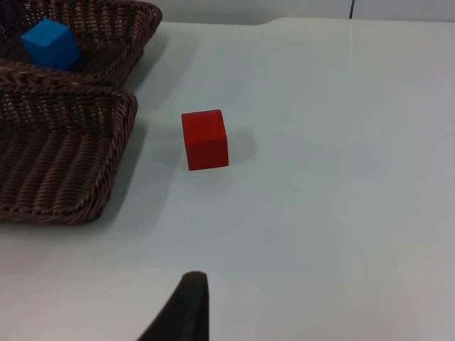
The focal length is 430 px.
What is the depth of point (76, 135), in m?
0.549
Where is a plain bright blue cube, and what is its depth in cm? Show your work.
Location: (50, 42)
Edge pixels: (32, 58), (72, 33)
Size in pixels = sqrt((72 - 32)^2 + (58 - 33)^2) = 47 px
Actual size ≈ 6.7 cm
Depth = focal length * actual size / size in pixels = 430 * 6.7 / 47 = 61.3 cm
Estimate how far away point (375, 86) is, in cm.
60.3
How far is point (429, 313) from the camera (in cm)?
39.1
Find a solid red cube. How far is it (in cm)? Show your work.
Location: (204, 133)
Edge pixels: (202, 112), (209, 168)
Size in pixels = sqrt((209 - 202)^2 + (168 - 112)^2) = 56 px
Actual size ≈ 6.6 cm
Depth = focal length * actual size / size in pixels = 430 * 6.6 / 56 = 50.7 cm
